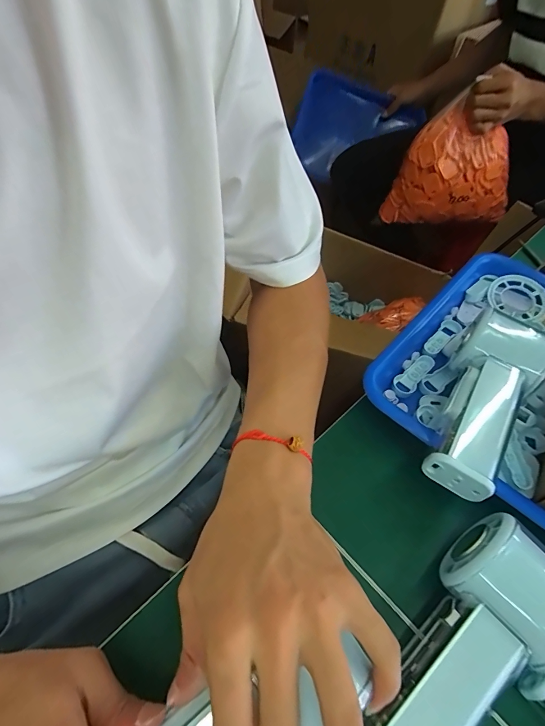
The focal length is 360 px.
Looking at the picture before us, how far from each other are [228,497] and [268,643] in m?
0.07

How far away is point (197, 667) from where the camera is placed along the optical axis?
17.3 centimetres

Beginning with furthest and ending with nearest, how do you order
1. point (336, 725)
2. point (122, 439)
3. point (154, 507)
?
point (154, 507), point (122, 439), point (336, 725)

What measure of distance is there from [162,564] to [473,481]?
24.4 cm

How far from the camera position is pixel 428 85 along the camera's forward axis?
1052 millimetres

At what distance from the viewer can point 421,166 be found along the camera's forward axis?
0.67 metres

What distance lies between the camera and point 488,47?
84.8 cm

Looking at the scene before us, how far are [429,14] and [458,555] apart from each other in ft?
4.62

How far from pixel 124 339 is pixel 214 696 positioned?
17.8 centimetres

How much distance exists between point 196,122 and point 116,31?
4.5 centimetres

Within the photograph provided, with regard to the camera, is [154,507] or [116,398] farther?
[154,507]

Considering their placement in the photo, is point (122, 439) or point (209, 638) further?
point (122, 439)

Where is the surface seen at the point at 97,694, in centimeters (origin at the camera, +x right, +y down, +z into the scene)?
(-8.4, 15.9, 17.3)

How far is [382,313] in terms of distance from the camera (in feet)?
2.54

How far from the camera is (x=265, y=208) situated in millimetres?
237

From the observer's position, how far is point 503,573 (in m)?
0.21

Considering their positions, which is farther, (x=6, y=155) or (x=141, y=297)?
(x=141, y=297)

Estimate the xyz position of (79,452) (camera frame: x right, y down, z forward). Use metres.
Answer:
(-0.125, 0.058, 0.233)

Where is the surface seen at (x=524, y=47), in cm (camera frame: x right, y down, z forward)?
(49.6, -62.3, 71.0)

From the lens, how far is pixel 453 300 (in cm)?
37.2

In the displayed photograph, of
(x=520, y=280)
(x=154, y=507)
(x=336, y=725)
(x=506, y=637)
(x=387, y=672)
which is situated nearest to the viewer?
(x=336, y=725)

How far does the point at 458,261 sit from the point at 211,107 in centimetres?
68.3

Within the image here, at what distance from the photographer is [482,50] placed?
2.885 feet
